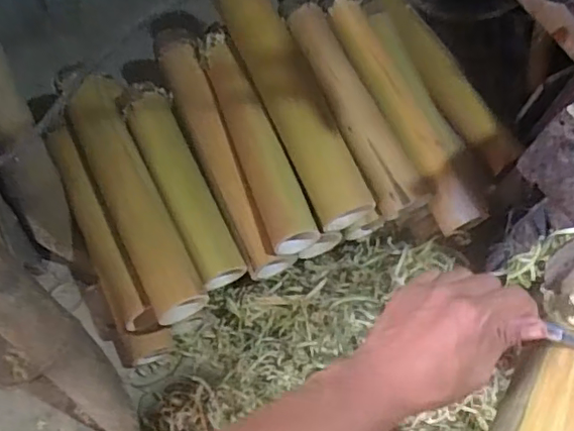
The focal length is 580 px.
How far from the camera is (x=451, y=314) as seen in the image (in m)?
0.382

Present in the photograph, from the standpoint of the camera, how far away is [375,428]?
0.363 m

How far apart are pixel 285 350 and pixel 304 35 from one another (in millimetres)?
472

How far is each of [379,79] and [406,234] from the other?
0.251 m

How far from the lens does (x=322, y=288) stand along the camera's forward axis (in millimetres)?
886

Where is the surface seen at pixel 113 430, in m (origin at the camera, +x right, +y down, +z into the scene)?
(-0.245, 0.304, 0.821)

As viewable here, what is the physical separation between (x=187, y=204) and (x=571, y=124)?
0.519 meters

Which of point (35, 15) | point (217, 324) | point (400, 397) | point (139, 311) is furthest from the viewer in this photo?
point (35, 15)

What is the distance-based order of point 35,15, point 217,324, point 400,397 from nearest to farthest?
point 400,397, point 217,324, point 35,15

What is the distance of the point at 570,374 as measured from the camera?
0.401 meters

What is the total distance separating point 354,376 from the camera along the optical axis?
378 millimetres

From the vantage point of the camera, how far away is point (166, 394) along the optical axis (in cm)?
87.5

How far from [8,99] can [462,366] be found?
669 millimetres

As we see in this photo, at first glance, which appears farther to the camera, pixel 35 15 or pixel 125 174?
pixel 35 15

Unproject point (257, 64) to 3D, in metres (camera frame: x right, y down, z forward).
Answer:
(-0.043, -0.220, 0.844)

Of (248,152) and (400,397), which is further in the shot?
(248,152)

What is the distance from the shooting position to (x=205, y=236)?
0.837 m

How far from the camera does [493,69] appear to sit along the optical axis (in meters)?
1.122

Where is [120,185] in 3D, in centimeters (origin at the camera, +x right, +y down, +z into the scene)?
(-23.9, -4.4, 83.5)

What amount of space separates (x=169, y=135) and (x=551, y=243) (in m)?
0.561

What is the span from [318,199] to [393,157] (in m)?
0.124

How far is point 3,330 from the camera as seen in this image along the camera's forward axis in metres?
0.712
